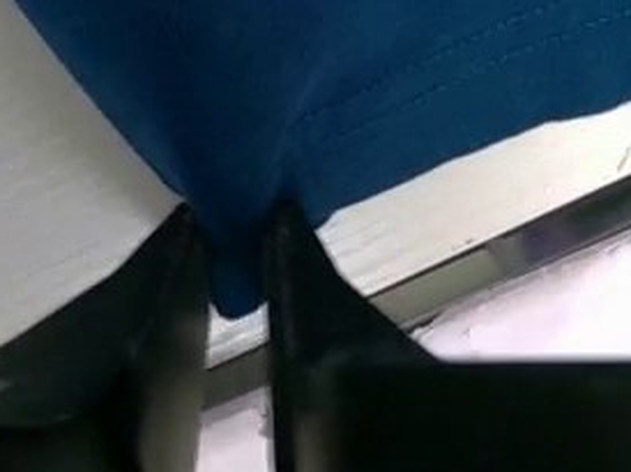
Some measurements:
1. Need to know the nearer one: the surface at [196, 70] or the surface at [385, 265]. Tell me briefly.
The surface at [196, 70], by the look of it.
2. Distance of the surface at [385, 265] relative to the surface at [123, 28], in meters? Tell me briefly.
Somewhere around 0.077 m.
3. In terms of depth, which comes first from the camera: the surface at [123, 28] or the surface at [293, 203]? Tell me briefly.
The surface at [123, 28] is closest.
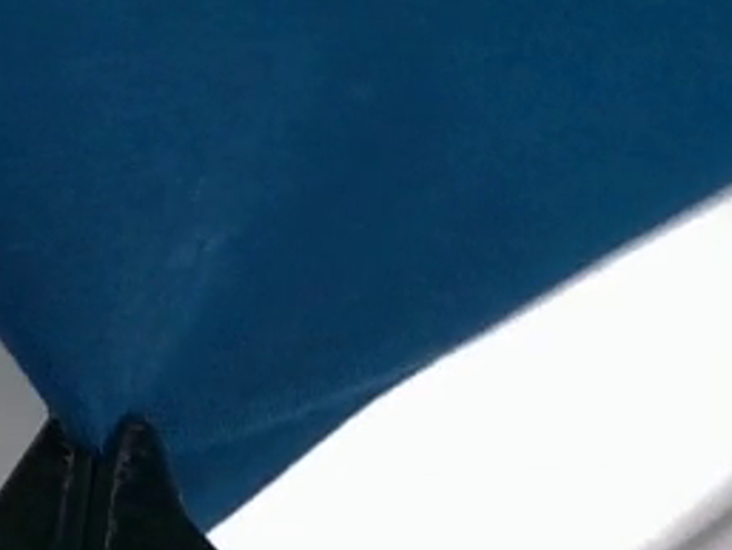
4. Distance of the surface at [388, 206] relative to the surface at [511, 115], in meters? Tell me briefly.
Somewhere around 0.031 m.
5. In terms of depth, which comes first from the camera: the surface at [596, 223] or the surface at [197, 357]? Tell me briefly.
The surface at [197, 357] is closest.
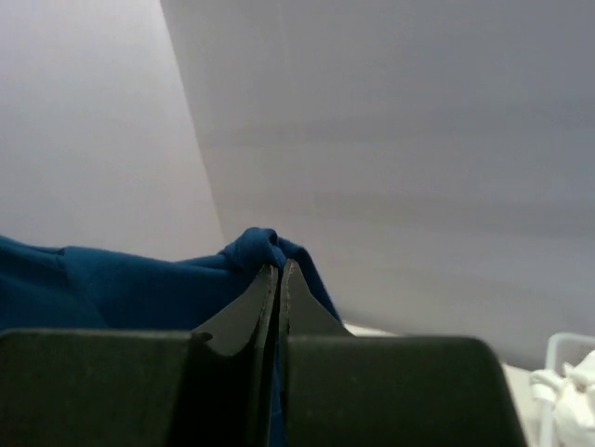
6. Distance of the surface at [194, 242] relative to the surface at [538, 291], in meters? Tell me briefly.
Somewhere around 0.921 m.
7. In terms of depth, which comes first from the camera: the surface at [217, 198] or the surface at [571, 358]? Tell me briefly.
The surface at [571, 358] is closest.
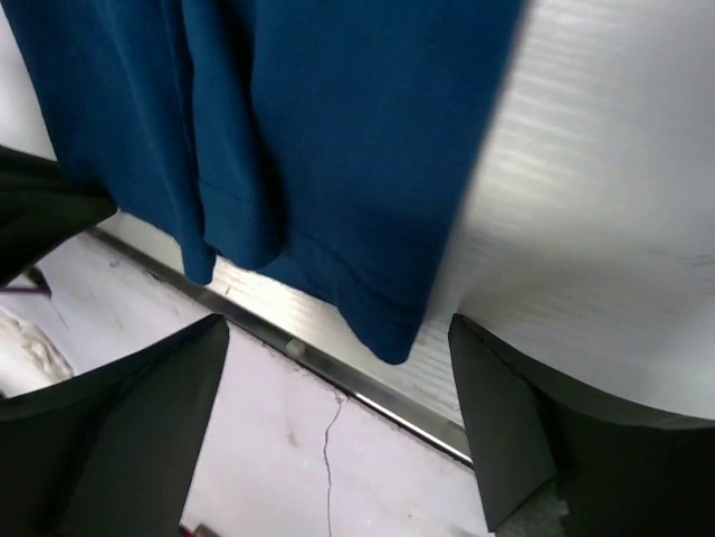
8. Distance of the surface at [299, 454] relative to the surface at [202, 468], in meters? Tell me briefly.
Somewhere around 0.224 m.
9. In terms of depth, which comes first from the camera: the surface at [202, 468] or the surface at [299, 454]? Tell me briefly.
The surface at [299, 454] is closest.
